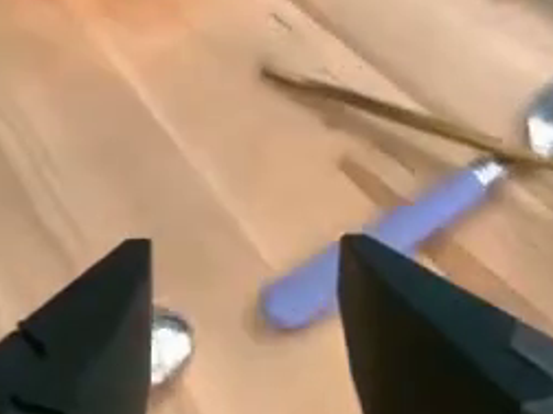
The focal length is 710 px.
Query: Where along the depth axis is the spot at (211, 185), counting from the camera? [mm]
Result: 274 mm.
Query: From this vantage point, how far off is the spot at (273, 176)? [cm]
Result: 27.3 cm.
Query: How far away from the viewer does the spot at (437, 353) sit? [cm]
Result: 7.7 cm.
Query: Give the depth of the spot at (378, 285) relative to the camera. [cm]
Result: 9.0 cm.
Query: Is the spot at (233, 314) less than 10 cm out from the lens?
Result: No.
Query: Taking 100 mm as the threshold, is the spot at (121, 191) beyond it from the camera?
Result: Yes.
